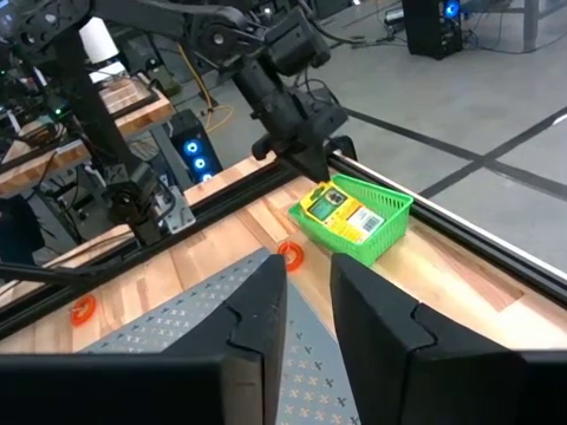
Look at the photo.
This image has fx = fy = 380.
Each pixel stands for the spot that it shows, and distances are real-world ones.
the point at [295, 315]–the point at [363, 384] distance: 0.43 m
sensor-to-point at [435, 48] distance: 3.27 m
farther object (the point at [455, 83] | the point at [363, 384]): the point at [455, 83]
